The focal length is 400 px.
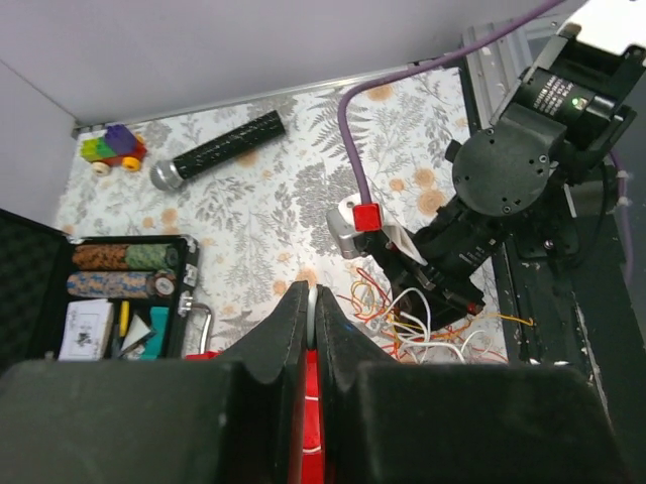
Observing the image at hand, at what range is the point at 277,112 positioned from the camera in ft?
2.06

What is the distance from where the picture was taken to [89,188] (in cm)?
70.9

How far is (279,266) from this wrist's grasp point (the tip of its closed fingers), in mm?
418

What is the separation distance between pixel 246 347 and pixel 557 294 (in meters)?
0.49

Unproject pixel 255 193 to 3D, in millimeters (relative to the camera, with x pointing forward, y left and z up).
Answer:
(618, 92, 82)

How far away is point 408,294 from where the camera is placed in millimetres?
335

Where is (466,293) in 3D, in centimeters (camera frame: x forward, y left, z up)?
(33.7, -12.9, -4.1)

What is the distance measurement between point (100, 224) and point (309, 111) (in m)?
0.40

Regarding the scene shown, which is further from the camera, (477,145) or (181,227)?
(181,227)

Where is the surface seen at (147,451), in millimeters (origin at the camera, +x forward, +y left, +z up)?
(30, 13, -16)

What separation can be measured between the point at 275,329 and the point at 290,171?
21.16 inches

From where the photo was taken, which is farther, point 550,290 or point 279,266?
point 279,266

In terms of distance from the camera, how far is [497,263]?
498 millimetres

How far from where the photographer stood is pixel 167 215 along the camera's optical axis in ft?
2.12

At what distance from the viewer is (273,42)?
0.63 metres

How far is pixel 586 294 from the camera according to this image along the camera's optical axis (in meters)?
0.46

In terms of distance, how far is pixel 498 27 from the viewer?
61.1 centimetres

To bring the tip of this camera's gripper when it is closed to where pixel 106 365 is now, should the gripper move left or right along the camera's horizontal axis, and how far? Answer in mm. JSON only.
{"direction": "left", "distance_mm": 17}

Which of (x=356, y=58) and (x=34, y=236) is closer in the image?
(x=34, y=236)

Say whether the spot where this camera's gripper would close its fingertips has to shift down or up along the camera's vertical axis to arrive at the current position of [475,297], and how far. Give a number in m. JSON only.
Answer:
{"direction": "down", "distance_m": 0.027}

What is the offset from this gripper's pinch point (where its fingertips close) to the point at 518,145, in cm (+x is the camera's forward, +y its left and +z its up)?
(9.3, -12.7, 8.0)

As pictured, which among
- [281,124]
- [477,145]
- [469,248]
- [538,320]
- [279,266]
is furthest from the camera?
[281,124]

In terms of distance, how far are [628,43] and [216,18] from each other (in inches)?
20.70

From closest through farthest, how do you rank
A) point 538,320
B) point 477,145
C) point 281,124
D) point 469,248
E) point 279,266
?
point 477,145 < point 469,248 < point 538,320 < point 279,266 < point 281,124

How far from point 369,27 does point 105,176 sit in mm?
520

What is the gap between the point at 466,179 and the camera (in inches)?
10.01

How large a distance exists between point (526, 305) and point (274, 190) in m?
0.38
